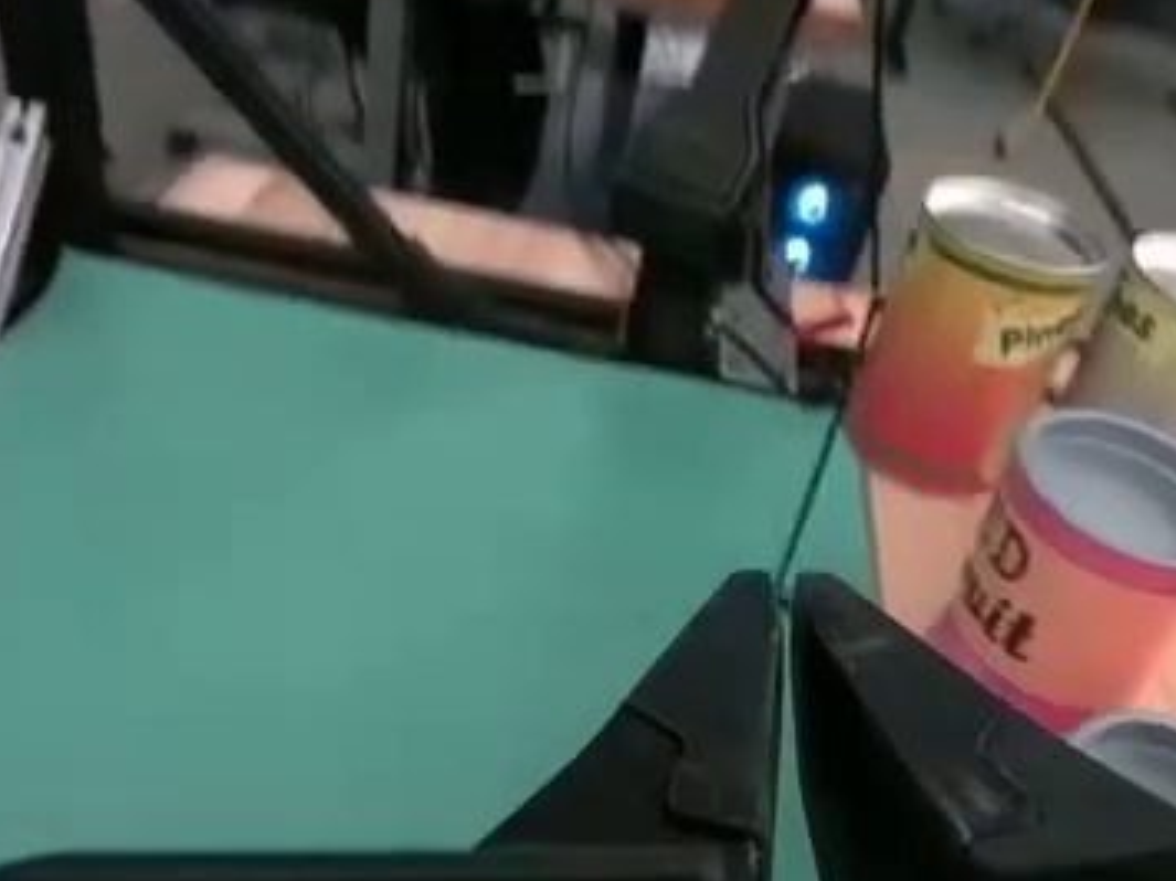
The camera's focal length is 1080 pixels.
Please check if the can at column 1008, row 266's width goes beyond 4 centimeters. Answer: Yes.
